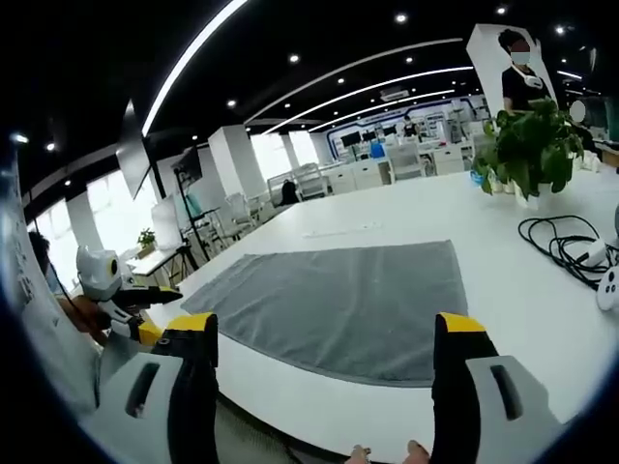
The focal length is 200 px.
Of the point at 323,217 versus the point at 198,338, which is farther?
the point at 323,217

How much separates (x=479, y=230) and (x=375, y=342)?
371 mm

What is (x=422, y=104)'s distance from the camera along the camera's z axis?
5134mm

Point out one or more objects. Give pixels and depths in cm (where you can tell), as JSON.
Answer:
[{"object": "black shirt", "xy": [522, 82]}, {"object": "grey towel", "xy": [348, 309], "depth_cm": 33.1}, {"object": "potted green plant", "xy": [527, 145]}]

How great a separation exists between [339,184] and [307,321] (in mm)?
2873

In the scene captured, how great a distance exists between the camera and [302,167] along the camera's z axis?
3249 millimetres

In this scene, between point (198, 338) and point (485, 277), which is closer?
point (198, 338)

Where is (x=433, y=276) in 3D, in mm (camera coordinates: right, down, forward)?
(208, 94, 326)

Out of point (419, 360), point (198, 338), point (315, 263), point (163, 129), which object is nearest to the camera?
point (198, 338)

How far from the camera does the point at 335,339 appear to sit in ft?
0.907

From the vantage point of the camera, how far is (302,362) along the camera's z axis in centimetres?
25.1

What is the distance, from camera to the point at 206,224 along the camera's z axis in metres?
2.364

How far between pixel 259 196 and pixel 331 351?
13.452ft

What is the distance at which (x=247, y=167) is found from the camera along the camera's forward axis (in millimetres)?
4525

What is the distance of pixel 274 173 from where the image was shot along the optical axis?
18.091 ft

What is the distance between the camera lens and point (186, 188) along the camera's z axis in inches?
73.72

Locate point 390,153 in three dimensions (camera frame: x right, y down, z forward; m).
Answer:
(0.989, -1.020, 2.643)

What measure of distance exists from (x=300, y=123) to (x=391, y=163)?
13.346 ft
